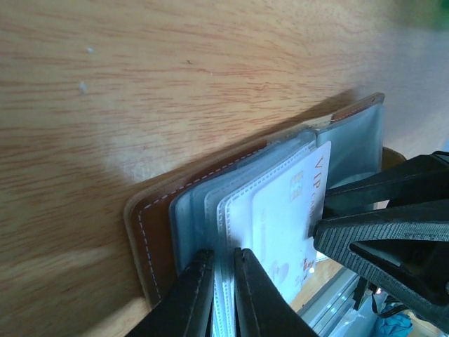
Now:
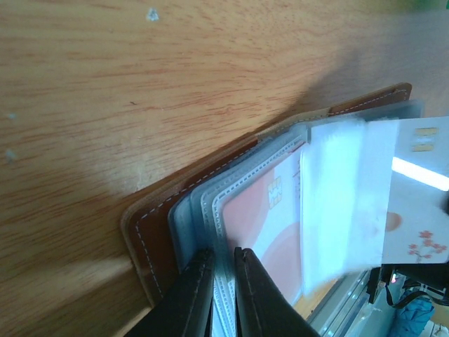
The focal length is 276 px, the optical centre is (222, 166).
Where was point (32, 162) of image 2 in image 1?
[99, 98]
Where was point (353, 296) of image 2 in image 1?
[343, 297]
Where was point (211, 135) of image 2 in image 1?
[247, 108]
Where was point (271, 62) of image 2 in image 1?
[307, 49]
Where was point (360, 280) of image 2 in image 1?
[350, 283]
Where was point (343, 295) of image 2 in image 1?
[333, 295]
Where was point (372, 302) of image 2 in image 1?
[357, 308]
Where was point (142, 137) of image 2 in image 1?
[191, 97]
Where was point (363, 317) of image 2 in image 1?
[346, 322]
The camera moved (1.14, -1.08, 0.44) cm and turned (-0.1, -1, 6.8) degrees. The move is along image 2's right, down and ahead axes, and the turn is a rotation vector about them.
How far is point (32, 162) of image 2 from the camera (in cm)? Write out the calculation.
Match in image 1: (99, 98)
Lens distortion: small
Corrected for the turn = (99, 98) rotated by (0.1, 1, -6.8) degrees = (98, 113)
Disparity in x = 98 - 32 = 66 px
Pixels from centre = 98 - 222 = -124 px
Depth = (focal length · move right - pixels from centre · move ahead) / disparity = (276 · 1.14 - (-124) · 0.44) / 66 = (314.64 - (-54.56)) / 66 = 369.2 / 66 = 5.6 cm
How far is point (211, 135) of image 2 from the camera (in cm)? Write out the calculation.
Match in image 1: (247, 108)
Lens distortion: small
Corrected for the turn = (247, 108) rotated by (0.1, 1, -6.8) degrees = (245, 105)
Disparity in x = 245 - 211 = 34 px
Pixels from centre = 245 - 222 = 23 px
Depth = (focal length · move right - pixels from centre · move ahead) / disparity = (276 · 1.14 - 23 · 0.44) / 34 = (314.64 - 10.12) / 34 = 304.52 / 34 = 9.0 cm
